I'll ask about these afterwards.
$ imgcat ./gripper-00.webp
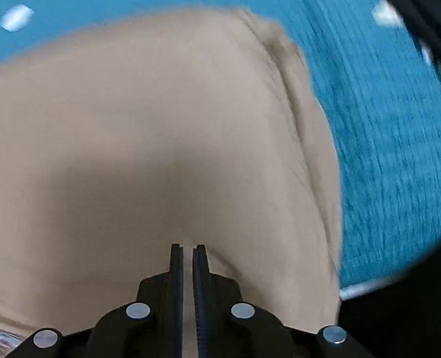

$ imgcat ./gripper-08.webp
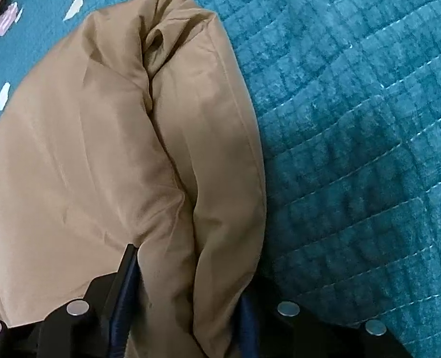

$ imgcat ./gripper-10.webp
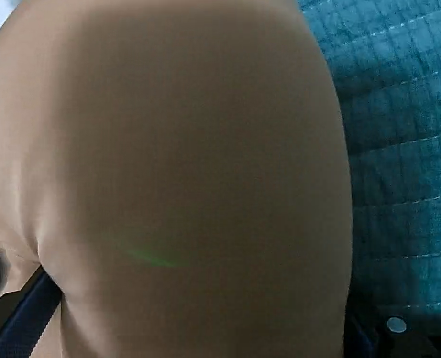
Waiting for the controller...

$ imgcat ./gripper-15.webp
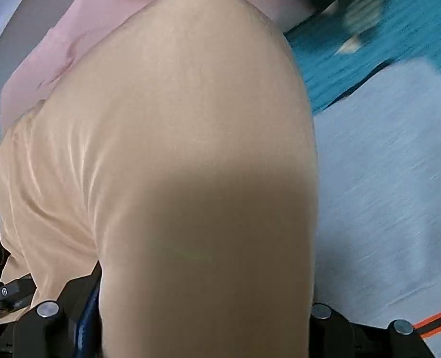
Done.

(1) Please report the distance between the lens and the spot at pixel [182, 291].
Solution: 0.068m
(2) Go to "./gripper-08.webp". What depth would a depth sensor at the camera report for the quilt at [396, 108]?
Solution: 0.091m
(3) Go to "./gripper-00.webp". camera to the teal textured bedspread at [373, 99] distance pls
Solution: 0.214m
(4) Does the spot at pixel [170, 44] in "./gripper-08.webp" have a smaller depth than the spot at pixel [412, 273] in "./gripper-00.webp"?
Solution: Yes
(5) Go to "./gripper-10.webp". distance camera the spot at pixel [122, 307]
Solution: 0.067m
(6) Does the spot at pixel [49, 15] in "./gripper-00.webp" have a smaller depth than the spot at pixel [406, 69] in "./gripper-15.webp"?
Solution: Yes
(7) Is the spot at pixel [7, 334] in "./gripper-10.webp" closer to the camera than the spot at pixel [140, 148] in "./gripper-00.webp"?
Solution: Yes
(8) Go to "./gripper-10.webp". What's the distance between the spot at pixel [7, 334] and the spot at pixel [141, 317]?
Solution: 0.039m
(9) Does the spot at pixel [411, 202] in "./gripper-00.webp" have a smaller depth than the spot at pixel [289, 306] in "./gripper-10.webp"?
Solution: No
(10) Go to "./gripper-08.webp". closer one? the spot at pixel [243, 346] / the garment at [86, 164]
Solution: The spot at pixel [243, 346]
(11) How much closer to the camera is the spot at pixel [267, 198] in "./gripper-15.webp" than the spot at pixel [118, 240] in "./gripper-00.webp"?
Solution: 0.072m
